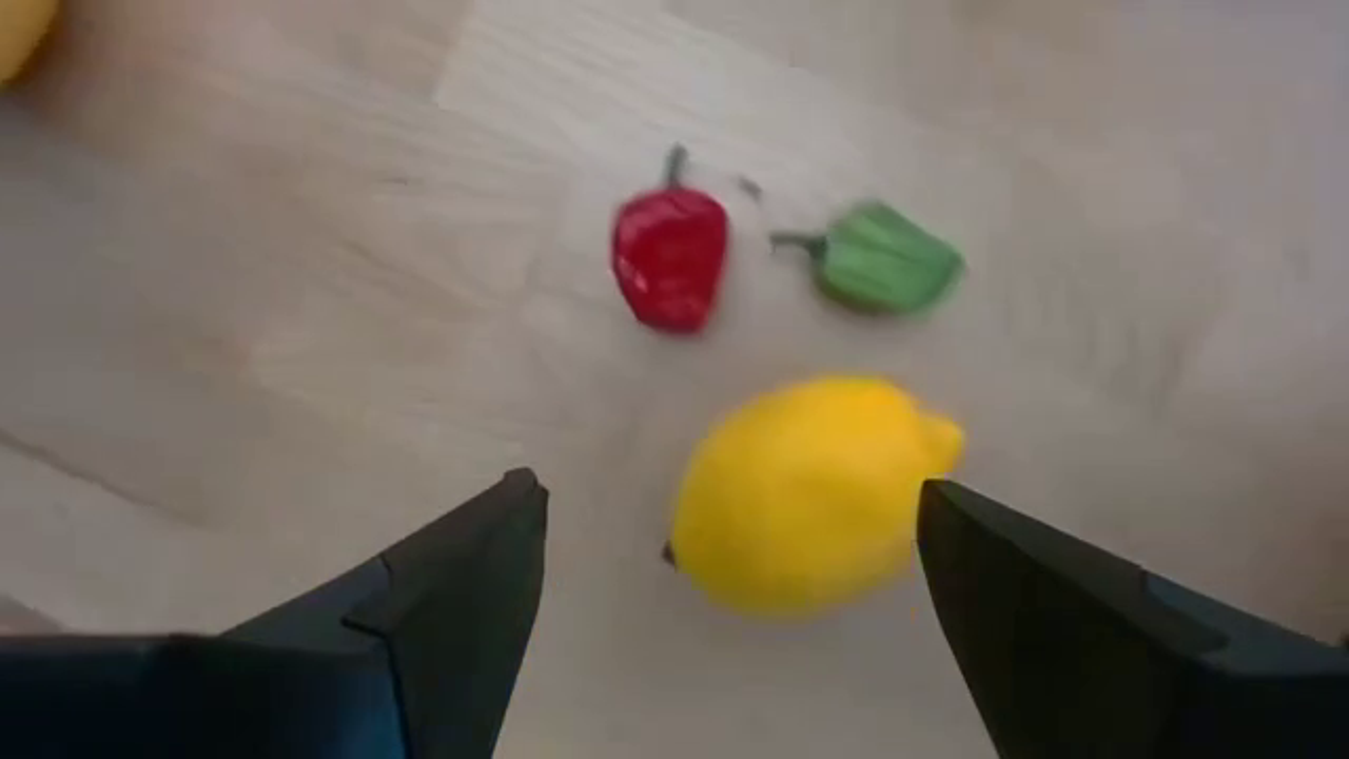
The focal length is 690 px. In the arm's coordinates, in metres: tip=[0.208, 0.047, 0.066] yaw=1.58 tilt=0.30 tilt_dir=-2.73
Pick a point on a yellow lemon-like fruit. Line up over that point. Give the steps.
Yellow lemon-like fruit: pixel (808, 492)
Spot straight below the gripper: (749, 457)
Offset right in the image ≈ 0.012 m
Offset up in the image ≈ -0.007 m
Image right, in the arm's axes = (cos(yaw), sin(yaw)) = (cos(1.58), sin(1.58)) = (-0.009, 1.000)
Image up, in the arm's axes = (-sin(yaw), cos(yaw)) = (-1.000, -0.009)
Move = offset right · image right + offset up · image up = 0.012 · (-0.009, 1.000) + (-0.007) · (-1.000, -0.009) = (0.007, 0.012) m
Goal = tip + move = (0.208, 0.047) + (0.007, 0.012) = (0.215, 0.059) m
Length of the move = √(0.007² + 0.012²) = 0.014 m
Lined up to begin with (within 0.02 m)? 0.014 < 0.02, so yes
